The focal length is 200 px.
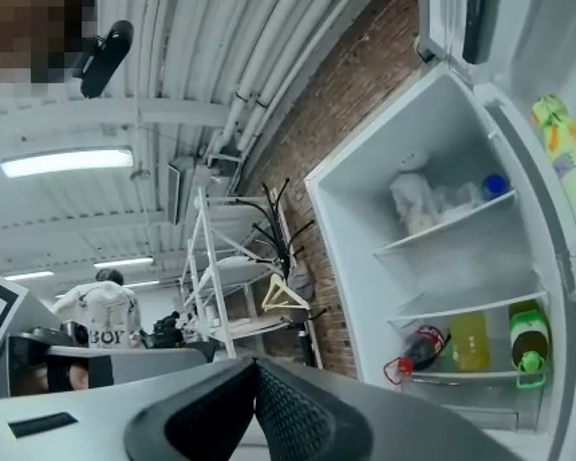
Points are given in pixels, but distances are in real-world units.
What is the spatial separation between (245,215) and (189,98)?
1.228 metres

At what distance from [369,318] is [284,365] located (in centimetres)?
50.7

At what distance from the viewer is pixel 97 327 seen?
0.777m

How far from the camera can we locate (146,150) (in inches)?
75.54

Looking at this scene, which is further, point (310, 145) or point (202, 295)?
point (202, 295)

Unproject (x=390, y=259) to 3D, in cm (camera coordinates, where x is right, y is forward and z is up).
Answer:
(35.1, 66.5, -9.2)

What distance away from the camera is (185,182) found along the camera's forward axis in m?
2.277

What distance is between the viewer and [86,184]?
191.0cm

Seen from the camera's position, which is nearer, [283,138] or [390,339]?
[390,339]

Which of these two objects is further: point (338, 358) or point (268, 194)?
point (338, 358)

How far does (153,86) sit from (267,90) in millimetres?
980

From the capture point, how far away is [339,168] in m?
0.552

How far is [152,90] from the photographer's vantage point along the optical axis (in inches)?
53.21

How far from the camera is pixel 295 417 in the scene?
60 mm

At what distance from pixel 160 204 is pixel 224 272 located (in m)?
2.371

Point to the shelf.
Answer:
(473, 374)

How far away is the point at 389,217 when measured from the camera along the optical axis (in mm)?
766

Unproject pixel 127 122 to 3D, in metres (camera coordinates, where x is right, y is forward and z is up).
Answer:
(-1.291, 1.304, 0.956)
